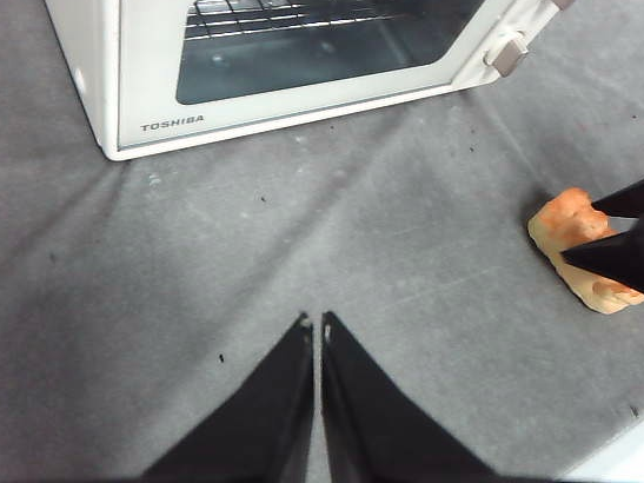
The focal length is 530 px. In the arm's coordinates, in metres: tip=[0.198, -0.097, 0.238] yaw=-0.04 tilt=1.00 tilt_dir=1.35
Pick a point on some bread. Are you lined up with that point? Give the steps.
Bread: pixel (566, 223)
Spot straight below the gripper: (216, 461)
Error right in the image: about 0.255 m
Error up in the image: about 0.178 m
Image right, in the arm's axes = (cos(yaw), sin(yaw)) = (cos(-0.04), sin(-0.04)) = (0.999, -0.040)
Image up, in the arm's axes = (-sin(yaw), cos(yaw)) = (0.040, 0.999)
Move = error right * image right + error up * image up = 0.255 * (0.999, -0.040) + 0.178 * (0.040, 0.999) = (0.262, 0.168) m
Goal = tip + move = (0.198, -0.097) + (0.262, 0.168) = (0.460, 0.071) m
Length of the move = sqrt(0.262^2 + 0.168^2) = 0.311 m
Lined up (within 0.02 m)? 0.311 >= 0.02, so no
